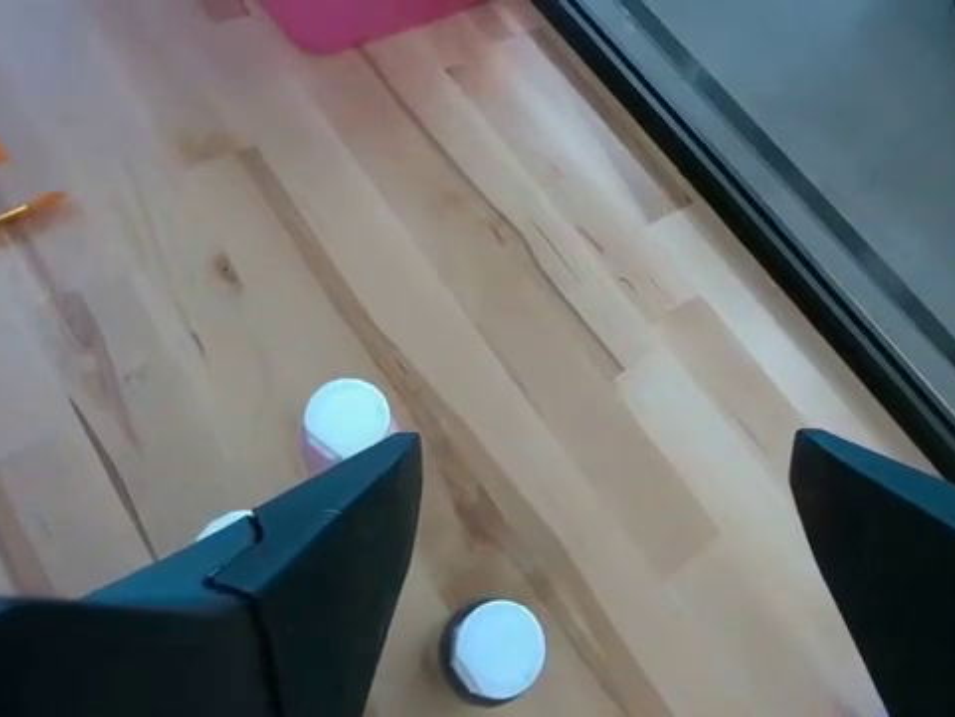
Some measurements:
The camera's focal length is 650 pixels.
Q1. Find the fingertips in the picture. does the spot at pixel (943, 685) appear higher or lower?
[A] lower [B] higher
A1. [A]

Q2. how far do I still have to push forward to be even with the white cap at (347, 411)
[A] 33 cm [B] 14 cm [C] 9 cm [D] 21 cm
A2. [C]

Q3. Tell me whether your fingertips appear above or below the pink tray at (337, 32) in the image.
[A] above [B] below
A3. [B]

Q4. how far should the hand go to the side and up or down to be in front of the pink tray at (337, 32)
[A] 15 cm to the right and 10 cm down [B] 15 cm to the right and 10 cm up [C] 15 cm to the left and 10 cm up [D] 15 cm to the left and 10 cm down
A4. [C]

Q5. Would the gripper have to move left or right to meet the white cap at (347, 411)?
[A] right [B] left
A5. [B]

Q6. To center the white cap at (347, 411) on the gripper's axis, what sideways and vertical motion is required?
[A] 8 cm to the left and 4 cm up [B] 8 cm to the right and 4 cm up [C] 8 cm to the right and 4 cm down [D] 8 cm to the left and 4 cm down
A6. [D]

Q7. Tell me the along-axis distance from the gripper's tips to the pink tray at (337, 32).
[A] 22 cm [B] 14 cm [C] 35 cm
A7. [C]

